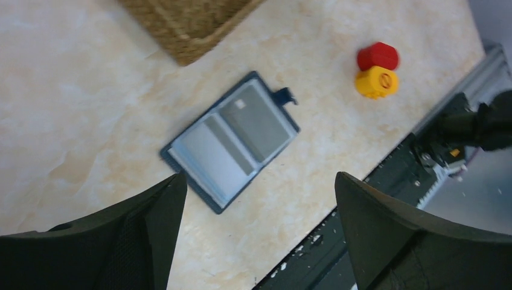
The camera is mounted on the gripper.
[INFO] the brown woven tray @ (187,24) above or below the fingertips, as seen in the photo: above
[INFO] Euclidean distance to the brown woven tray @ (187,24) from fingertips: 0.239 meters
